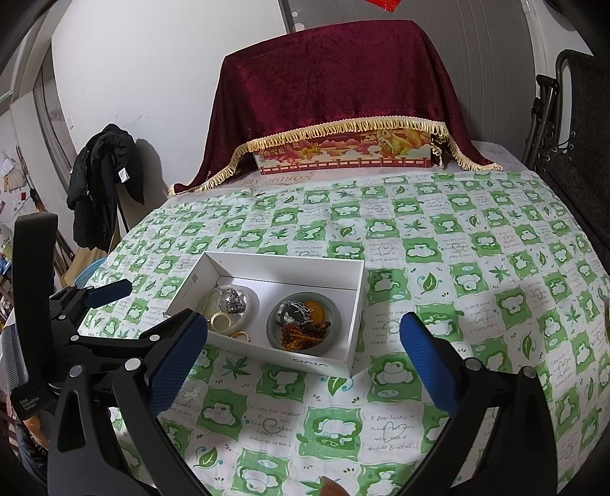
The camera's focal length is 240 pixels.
[request] What's the depth to the spot at pixel column 117, row 211? Answer in a sentence.
[reply] Measured from the camera, the spot at pixel column 117, row 211 is 81.7 cm away.
[request] Tell me the distance between the camera and the white box seen at column 305, row 360. Answer in a sentence.
[reply] The white box seen at column 305, row 360 appears at a camera distance of 15.6 cm.
[request] Find the depth of the spot at pixel column 190, row 374. Answer in a sentence.
[reply] Seen from the camera, the spot at pixel column 190, row 374 lies at a depth of 19.2 cm.
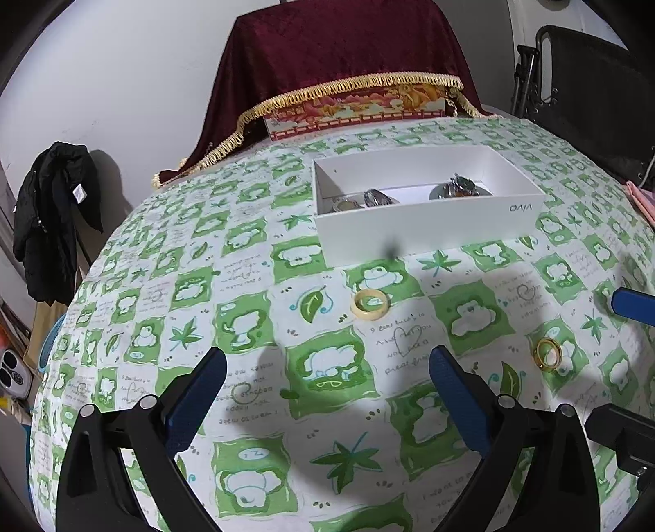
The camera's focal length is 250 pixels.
[request] What's the depth to the tablecloth seen at column 254, row 286? Answer in a sentence.
[reply] Measured from the camera, the tablecloth seen at column 254, row 286 is 17.5 cm away.
[request] Tell me the distance between the camera and the white box seen at column 425, row 227. Answer in a sentence.
[reply] The white box seen at column 425, row 227 appears at a camera distance of 15.8 cm.
[request] Find the depth of the spot at pixel column 535, row 248. Answer in a sentence.
[reply] Seen from the camera, the spot at pixel column 535, row 248 lies at a depth of 15.6 cm.
